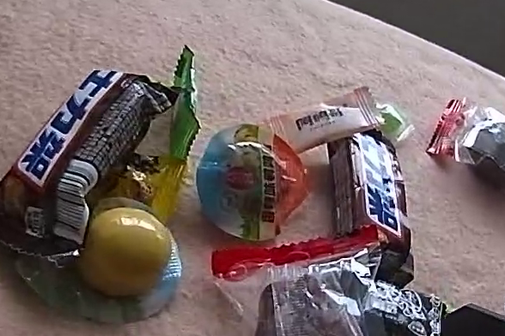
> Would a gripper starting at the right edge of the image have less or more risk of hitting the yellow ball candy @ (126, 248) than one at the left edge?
Less
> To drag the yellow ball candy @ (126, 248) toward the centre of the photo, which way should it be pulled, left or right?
Right
